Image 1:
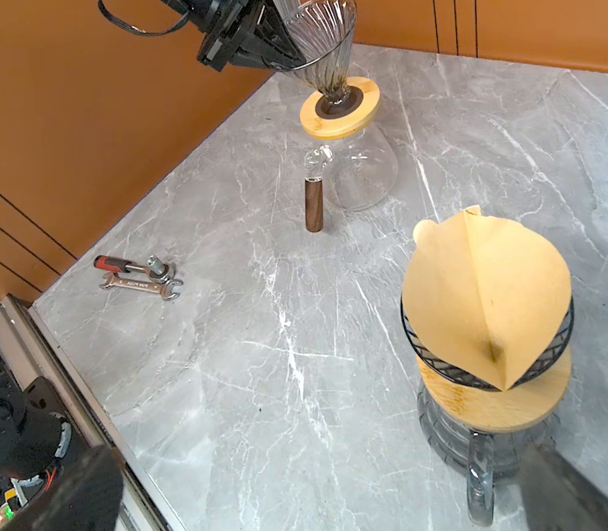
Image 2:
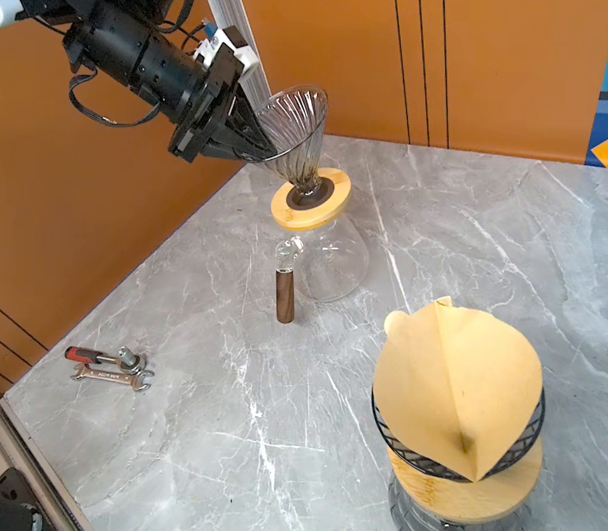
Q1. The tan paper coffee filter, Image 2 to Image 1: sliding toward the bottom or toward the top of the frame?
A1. toward the top

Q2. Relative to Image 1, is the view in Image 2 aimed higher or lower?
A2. higher

